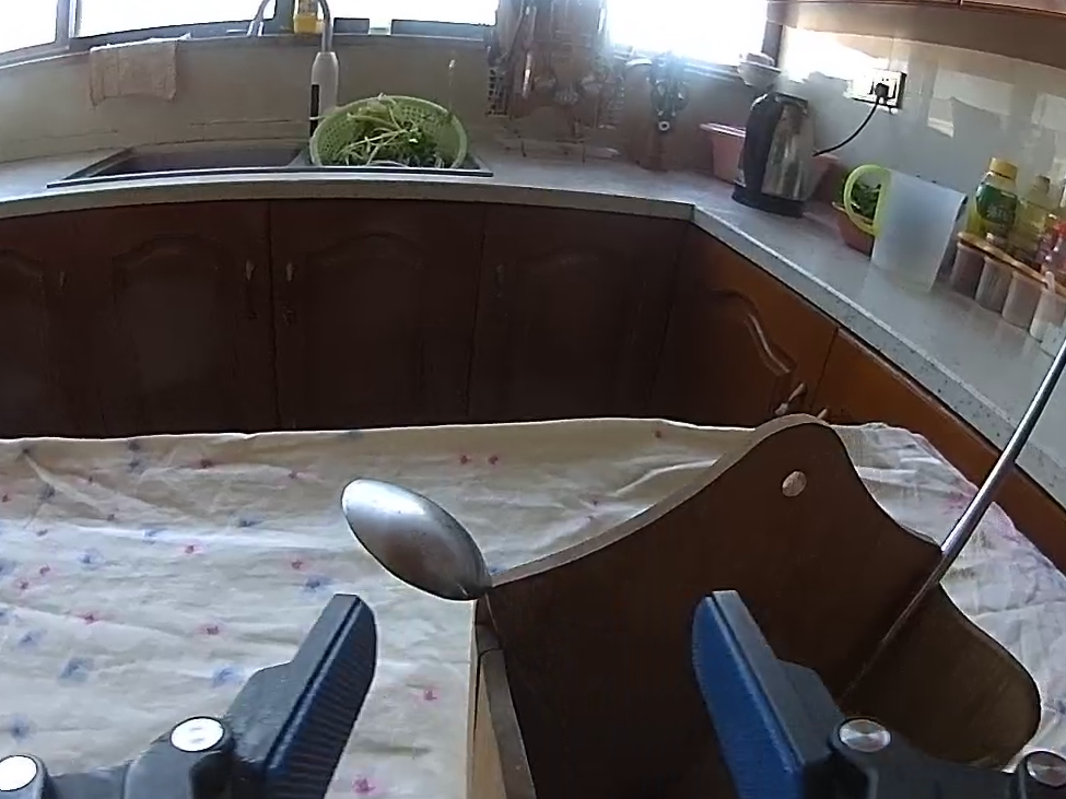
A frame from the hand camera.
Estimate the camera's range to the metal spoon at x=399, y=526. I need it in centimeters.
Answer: 13.4 cm
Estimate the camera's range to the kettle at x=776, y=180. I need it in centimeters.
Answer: 116.4 cm
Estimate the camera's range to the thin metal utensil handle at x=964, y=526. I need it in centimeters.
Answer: 17.2 cm
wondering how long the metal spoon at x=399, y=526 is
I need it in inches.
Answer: 1.5 in
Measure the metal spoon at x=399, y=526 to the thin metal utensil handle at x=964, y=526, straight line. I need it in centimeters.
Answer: 16.3 cm
